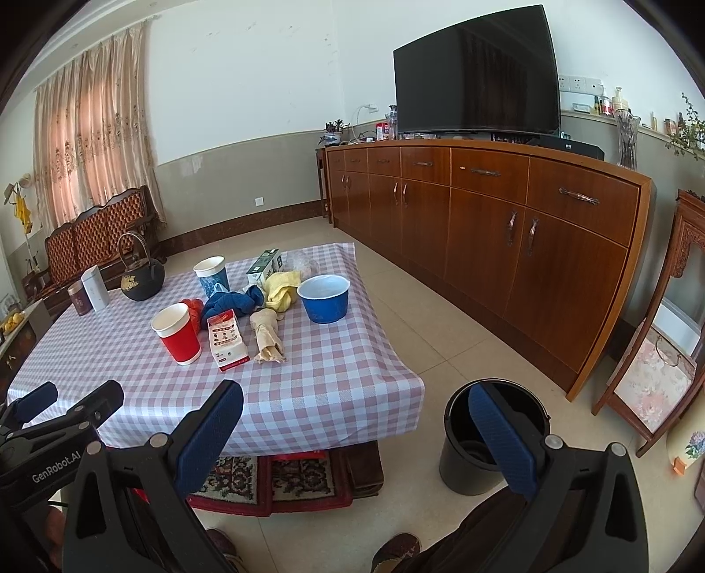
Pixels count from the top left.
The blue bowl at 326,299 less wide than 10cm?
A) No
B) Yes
B
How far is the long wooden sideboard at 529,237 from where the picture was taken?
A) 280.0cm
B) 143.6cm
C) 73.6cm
C
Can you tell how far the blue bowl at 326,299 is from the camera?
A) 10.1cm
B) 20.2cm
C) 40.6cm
C
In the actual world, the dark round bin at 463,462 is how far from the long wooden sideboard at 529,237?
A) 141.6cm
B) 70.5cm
B
